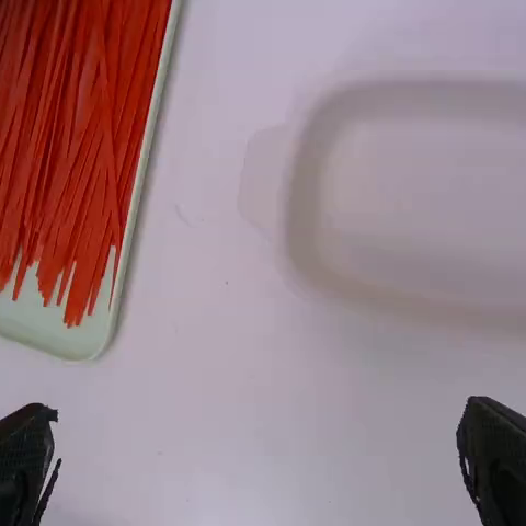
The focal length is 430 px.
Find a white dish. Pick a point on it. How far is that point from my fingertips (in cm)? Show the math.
Where the fingertips would meet: at (258, 425), depth ≈ 9.5 cm
White dish: at (452, 197), depth ≈ 26.2 cm
Forward = object depth − fingertip depth = 26.2 − 9.5 = 16.7 cm
Right of the fingertips ≈ 12.0 cm
Down from the fingertips ≈ -7.8 cm
Straight-line distance = √(forward² + right² + down²) = √(16.7² + 12.0² + (-7.8)²) = 22.0 cm
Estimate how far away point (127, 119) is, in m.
0.32
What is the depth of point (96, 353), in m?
0.32
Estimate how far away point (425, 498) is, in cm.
26.8
